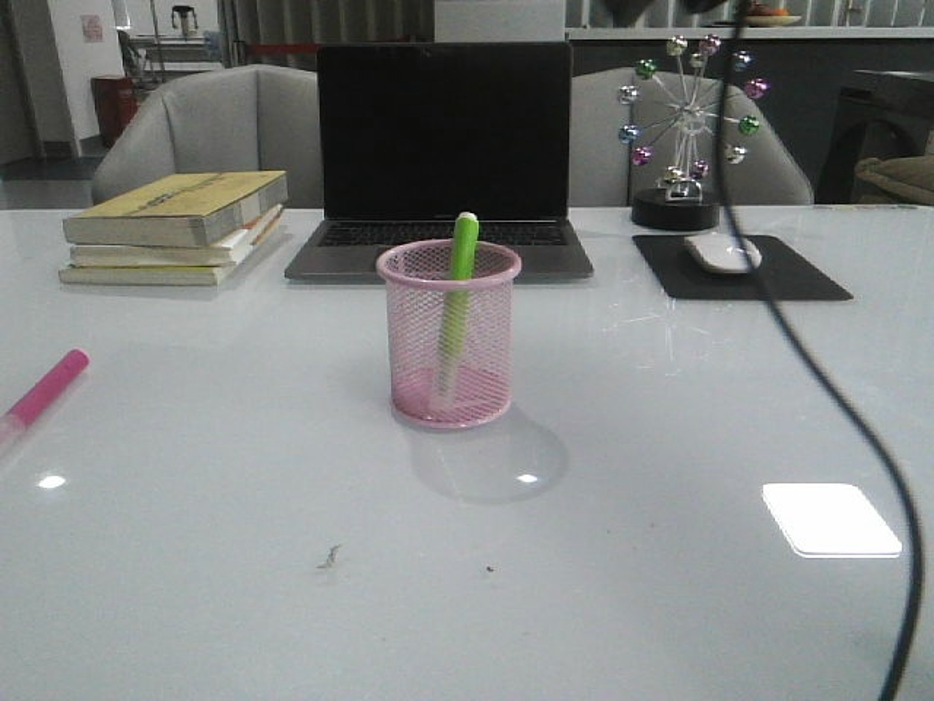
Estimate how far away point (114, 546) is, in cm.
35.1
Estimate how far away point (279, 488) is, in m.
0.395
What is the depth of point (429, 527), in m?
0.365
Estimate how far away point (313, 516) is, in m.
0.373
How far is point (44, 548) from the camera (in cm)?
35.2
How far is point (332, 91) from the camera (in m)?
0.856
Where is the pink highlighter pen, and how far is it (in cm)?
(25, 409), 44.4 cm
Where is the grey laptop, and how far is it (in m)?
(422, 142), 0.867 m
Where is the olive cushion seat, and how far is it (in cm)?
(911, 178), 155.3 cm
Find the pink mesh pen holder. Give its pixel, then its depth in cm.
(451, 346), 42.9 cm
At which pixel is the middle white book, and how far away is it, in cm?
(231, 250), 70.2 cm
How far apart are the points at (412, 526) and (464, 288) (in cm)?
13.5
